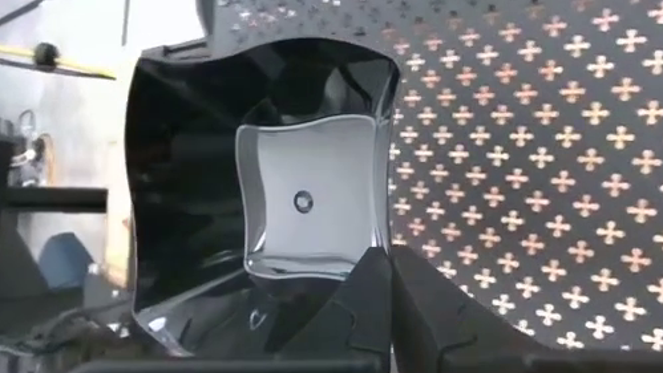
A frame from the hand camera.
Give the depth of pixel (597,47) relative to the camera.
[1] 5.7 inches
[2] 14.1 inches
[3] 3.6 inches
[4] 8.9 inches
[1] 5.7 inches
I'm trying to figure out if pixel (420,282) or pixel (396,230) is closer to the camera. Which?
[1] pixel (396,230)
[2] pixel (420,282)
[2] pixel (420,282)
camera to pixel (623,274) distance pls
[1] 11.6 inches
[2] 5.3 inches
[2] 5.3 inches
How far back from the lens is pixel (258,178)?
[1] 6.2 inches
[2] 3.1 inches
[1] 6.2 inches
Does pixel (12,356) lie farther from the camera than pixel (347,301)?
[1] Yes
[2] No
[1] Yes
